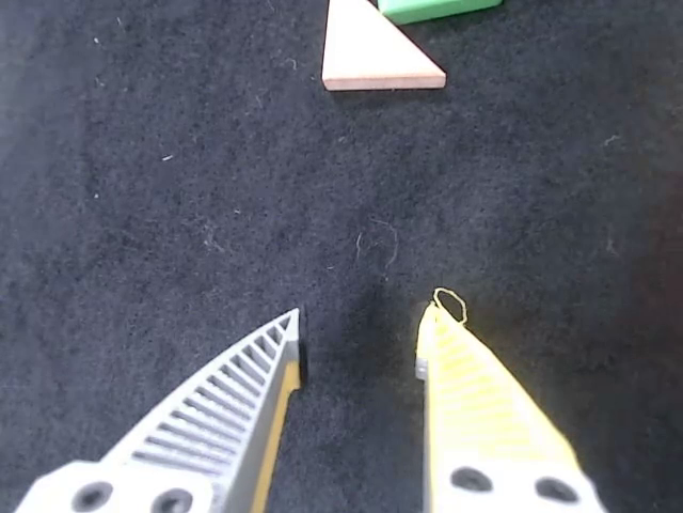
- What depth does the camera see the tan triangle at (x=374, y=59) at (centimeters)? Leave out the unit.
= 13.7
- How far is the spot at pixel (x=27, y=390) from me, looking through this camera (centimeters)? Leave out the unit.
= 15.0
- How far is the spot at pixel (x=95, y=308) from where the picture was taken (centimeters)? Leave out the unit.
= 14.9
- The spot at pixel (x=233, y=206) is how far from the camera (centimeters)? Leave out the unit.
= 14.5
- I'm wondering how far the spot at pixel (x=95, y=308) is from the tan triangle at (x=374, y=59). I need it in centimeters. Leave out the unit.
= 11.2
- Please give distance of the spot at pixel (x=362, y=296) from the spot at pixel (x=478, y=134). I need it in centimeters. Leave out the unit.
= 5.6
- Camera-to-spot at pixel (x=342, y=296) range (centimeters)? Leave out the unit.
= 13.7
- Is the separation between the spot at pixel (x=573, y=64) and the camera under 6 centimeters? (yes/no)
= No
